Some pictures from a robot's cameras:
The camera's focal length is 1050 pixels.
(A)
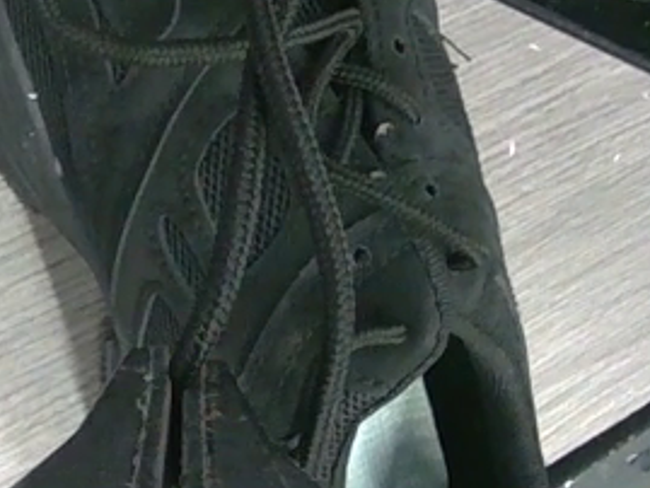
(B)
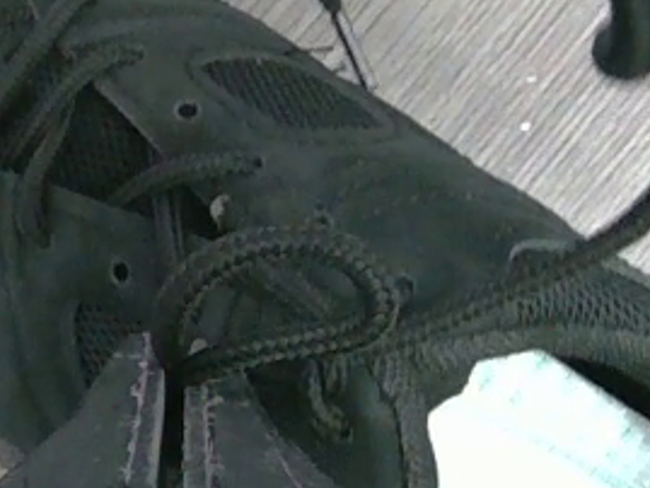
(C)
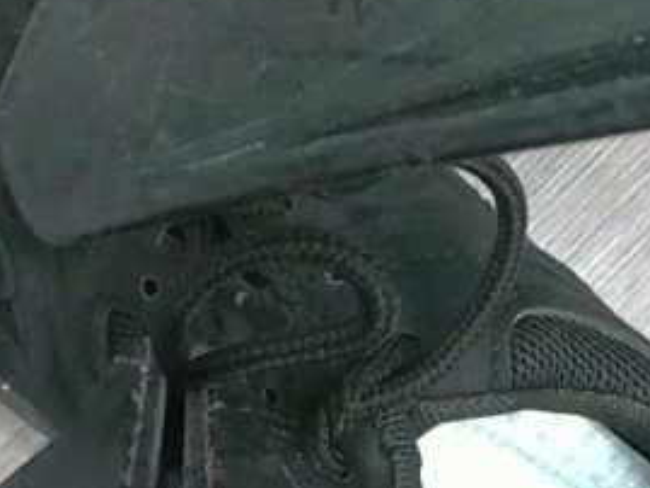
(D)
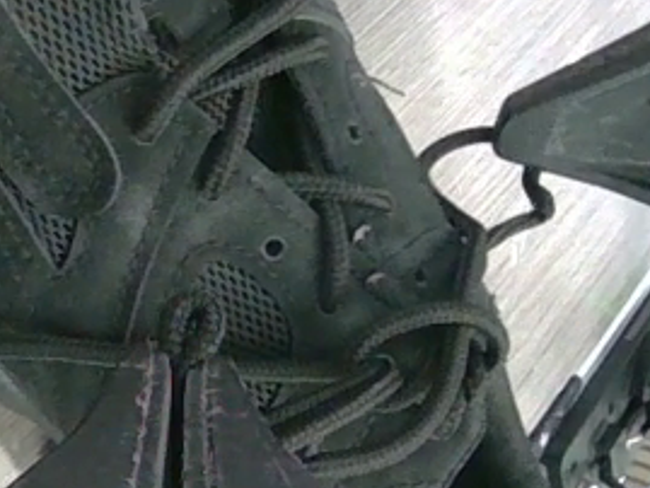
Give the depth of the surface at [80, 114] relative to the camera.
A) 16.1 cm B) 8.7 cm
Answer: A) 16.1 cm
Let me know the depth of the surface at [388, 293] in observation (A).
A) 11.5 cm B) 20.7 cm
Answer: B) 20.7 cm
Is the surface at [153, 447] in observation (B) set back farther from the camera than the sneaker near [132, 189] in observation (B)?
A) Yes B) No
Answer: B) No
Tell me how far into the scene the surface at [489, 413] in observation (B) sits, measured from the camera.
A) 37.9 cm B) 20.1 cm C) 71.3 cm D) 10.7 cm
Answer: B) 20.1 cm
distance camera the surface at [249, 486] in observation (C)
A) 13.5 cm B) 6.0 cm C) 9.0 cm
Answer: C) 9.0 cm
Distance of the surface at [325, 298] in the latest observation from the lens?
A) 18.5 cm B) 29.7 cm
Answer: A) 18.5 cm
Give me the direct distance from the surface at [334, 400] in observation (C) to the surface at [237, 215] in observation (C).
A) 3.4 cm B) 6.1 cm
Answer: A) 3.4 cm
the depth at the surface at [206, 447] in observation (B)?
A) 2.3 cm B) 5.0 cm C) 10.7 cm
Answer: C) 10.7 cm
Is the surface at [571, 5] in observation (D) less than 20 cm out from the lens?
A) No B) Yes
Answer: A) No
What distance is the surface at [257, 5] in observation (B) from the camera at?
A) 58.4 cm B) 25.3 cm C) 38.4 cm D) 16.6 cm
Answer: B) 25.3 cm
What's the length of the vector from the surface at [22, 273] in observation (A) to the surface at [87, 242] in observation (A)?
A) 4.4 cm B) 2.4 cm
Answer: A) 4.4 cm
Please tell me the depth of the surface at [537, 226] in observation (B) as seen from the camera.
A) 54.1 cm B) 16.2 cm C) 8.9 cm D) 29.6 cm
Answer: B) 16.2 cm
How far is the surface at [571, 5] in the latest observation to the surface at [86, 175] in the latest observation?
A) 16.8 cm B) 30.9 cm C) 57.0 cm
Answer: B) 30.9 cm
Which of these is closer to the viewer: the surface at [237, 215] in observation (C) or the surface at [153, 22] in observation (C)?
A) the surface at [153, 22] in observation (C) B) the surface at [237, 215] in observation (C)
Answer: A) the surface at [153, 22] in observation (C)
